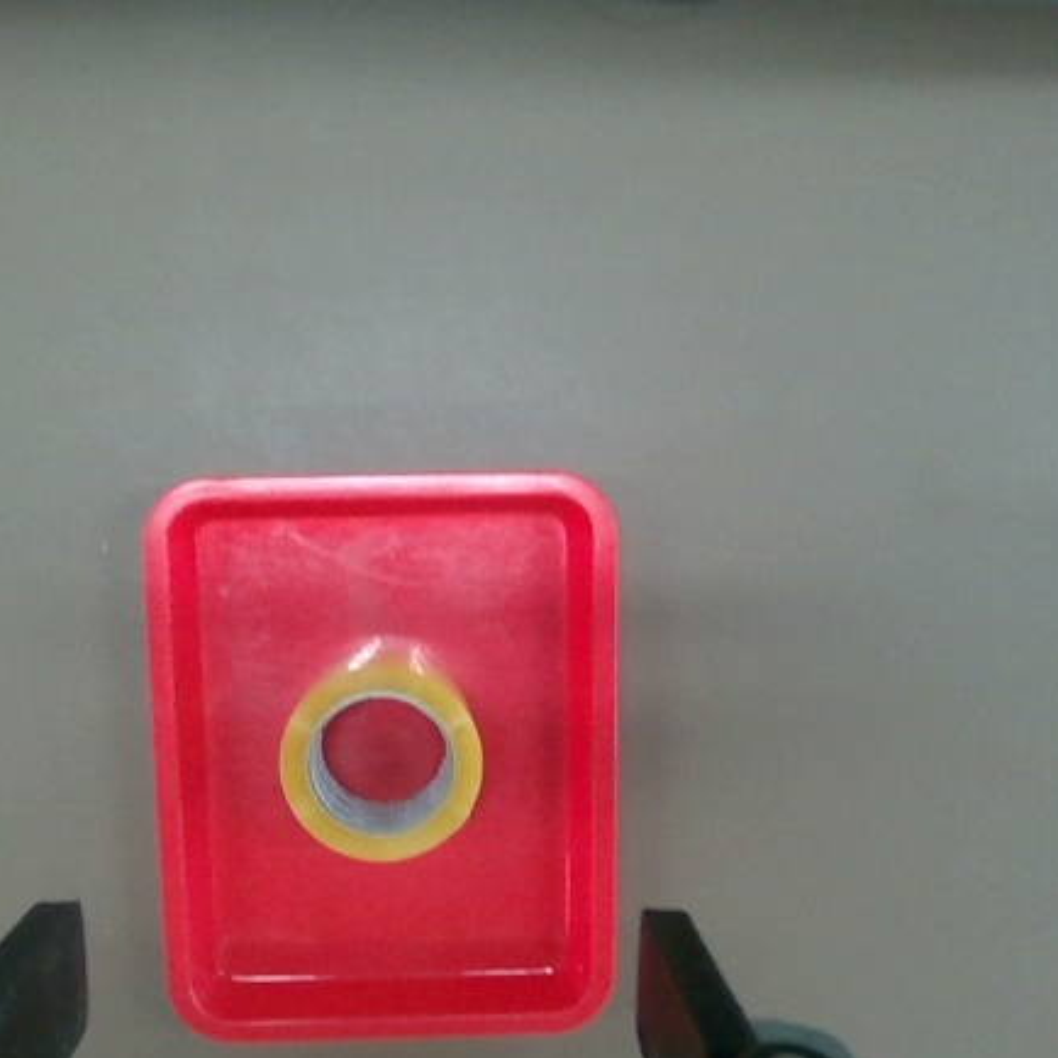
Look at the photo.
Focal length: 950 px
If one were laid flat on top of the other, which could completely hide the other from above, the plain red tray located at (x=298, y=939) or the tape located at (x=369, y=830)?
The plain red tray.

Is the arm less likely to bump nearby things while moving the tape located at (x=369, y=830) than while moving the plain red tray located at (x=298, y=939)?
Yes.

